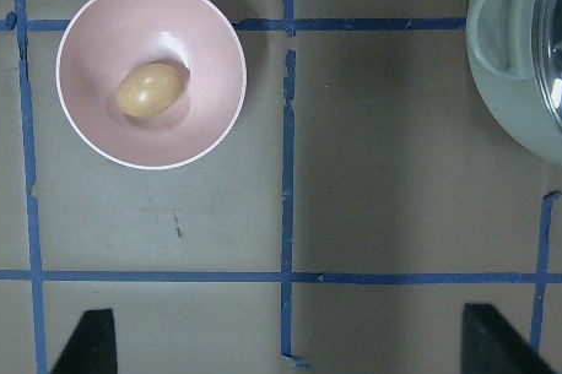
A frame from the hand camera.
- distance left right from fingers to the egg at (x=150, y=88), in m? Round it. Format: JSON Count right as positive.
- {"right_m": -0.09}
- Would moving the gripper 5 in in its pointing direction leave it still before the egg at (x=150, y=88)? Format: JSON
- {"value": true}
